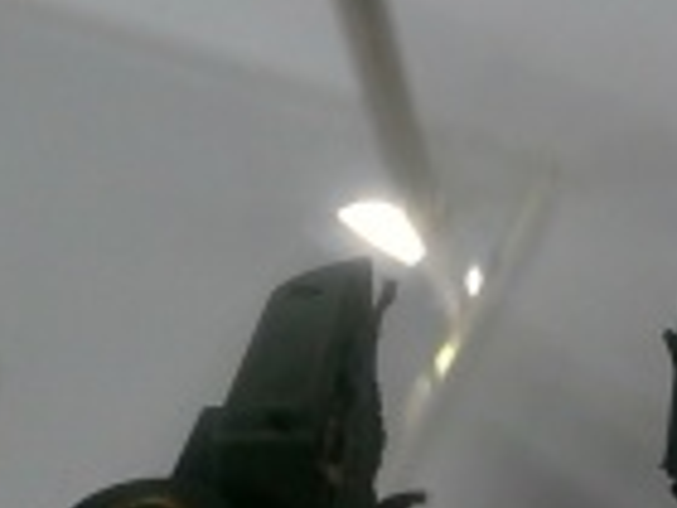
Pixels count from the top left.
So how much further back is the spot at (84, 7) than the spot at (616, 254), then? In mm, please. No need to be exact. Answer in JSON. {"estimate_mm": 59}
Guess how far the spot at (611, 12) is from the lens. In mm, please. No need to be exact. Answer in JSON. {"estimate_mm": 177}
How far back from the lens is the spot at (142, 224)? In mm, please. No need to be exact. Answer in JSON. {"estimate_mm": 179}
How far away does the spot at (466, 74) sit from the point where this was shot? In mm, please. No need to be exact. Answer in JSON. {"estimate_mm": 178}
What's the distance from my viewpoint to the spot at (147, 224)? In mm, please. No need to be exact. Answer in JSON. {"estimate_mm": 178}
